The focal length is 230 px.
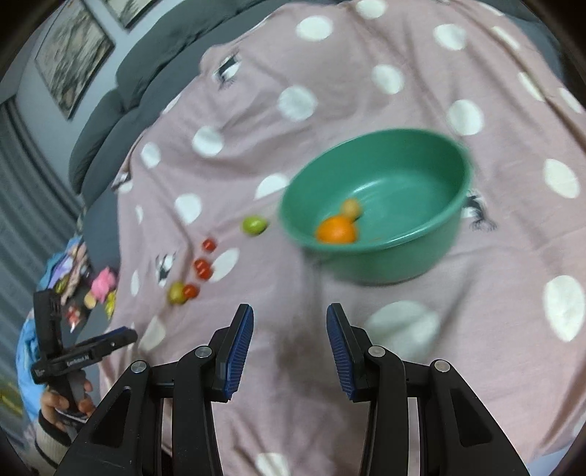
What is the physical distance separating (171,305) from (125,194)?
0.44 meters

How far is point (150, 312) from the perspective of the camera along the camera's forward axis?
39.8cm

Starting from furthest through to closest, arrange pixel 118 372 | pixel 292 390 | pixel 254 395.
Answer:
pixel 118 372, pixel 254 395, pixel 292 390

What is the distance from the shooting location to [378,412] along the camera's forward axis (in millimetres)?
48

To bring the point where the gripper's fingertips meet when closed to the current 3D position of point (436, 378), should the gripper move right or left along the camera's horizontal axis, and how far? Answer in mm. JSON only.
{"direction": "right", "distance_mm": 48}

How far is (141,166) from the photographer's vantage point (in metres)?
0.48

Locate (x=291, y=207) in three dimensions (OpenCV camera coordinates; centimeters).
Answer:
(-0.1, -5.0, 25.5)

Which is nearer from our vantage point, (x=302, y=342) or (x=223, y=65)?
(x=302, y=342)

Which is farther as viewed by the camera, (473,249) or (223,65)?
(223,65)

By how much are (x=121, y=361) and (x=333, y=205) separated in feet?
1.69

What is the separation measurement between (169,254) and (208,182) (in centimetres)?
18.5

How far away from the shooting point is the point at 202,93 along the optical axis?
0.37 metres

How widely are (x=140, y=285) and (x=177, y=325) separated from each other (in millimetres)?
254

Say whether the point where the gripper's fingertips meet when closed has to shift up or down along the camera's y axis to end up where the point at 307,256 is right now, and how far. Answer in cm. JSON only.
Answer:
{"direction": "up", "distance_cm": 3.1}

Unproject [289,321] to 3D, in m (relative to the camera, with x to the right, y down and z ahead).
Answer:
(-0.002, 0.059, 0.182)

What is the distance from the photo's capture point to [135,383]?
0.05 metres

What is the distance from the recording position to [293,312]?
0.618ft

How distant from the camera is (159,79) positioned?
0.48 metres

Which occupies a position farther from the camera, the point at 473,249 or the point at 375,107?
the point at 375,107

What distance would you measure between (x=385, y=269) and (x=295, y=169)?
0.33 meters

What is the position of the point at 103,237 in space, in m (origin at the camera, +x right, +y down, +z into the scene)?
(-0.741, -0.055, 0.656)

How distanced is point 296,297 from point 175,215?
40.7 cm

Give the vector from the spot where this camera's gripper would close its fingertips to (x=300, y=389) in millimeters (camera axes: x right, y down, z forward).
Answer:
(5, 70, 20)

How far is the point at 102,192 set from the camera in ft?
2.38

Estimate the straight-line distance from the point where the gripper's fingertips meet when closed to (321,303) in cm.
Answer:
8.6

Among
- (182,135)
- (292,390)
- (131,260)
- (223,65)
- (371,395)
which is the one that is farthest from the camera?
(131,260)

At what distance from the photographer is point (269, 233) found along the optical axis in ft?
1.20
